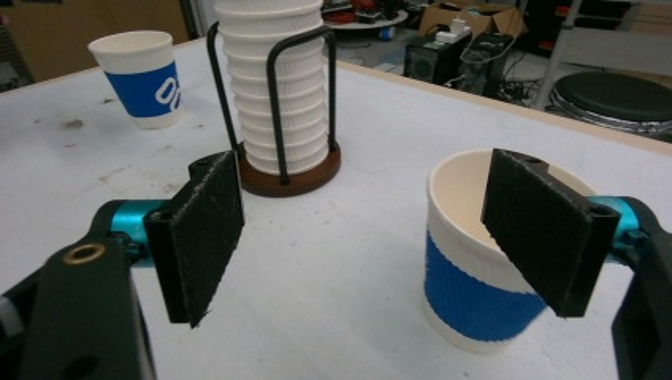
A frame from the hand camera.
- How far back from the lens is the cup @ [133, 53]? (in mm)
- Roughly 335 mm
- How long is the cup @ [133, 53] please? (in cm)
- Roughly 10.9 cm
